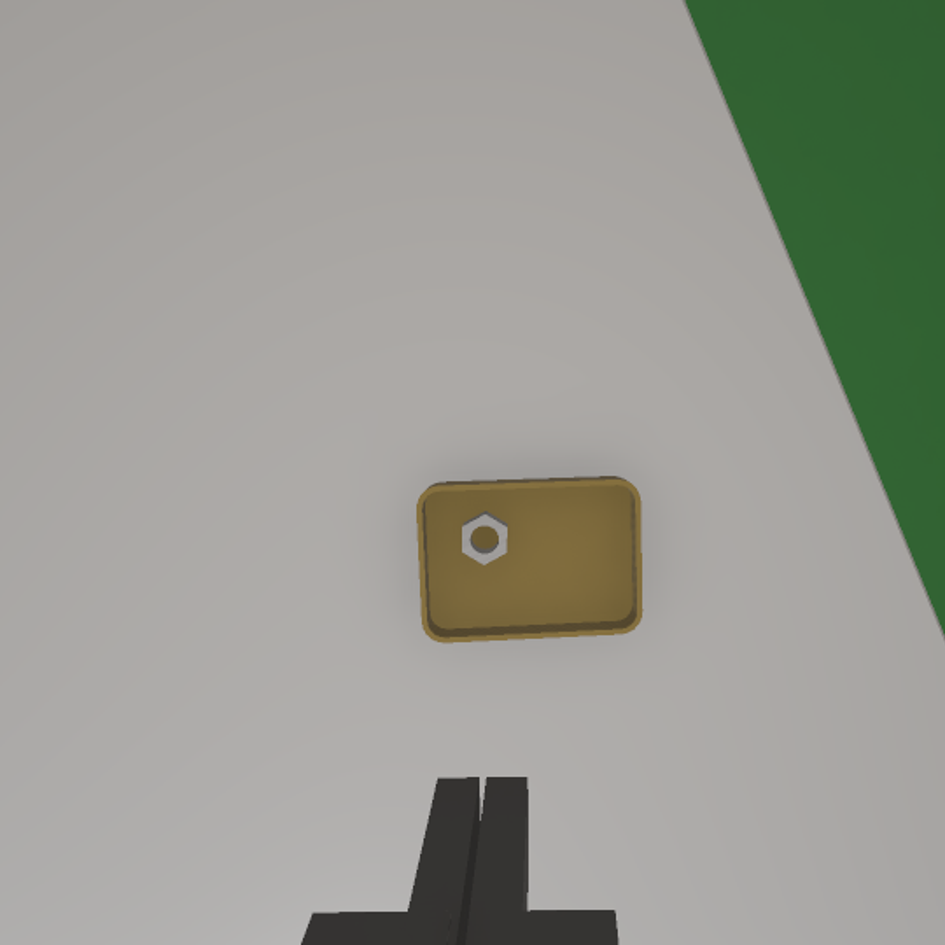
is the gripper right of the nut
Yes
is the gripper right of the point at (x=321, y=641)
Yes
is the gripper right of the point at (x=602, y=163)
No
